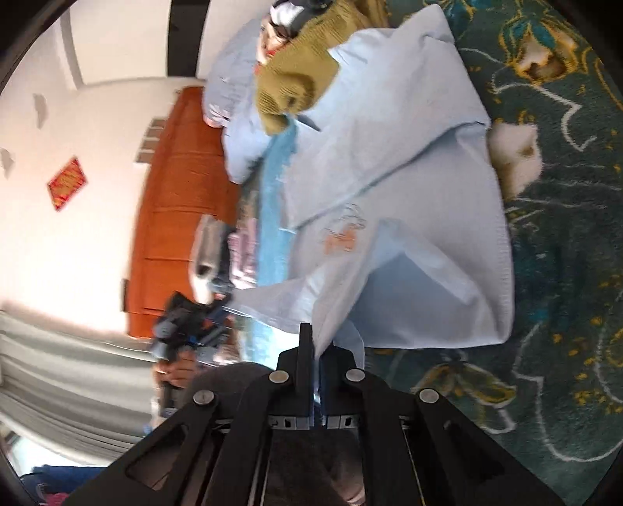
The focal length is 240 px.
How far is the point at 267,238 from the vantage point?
61.0cm

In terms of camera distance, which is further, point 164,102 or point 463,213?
point 164,102

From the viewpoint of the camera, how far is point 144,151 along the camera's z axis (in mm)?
1177

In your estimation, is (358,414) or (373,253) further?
(373,253)

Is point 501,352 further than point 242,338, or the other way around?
point 242,338

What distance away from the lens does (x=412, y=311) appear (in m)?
0.128

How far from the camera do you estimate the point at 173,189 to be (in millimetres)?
1124

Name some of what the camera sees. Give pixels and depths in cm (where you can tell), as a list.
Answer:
- orange wooden headboard (175,194): 112.4 cm
- teal floral blanket (564,272)

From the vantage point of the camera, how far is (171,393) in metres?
0.269

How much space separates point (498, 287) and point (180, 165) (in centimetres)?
148.5

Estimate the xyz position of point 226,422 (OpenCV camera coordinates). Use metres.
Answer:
(-0.027, 0.049, 0.061)

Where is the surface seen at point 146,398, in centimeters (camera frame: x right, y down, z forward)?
(-94.3, 74.4, 97.8)

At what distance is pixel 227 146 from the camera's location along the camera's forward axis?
75.6 cm

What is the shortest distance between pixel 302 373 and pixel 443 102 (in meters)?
0.160

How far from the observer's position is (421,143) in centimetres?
13.0

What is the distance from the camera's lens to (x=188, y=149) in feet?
3.835

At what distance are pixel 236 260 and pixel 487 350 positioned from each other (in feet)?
2.171

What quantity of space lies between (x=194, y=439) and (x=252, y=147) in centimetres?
82.1
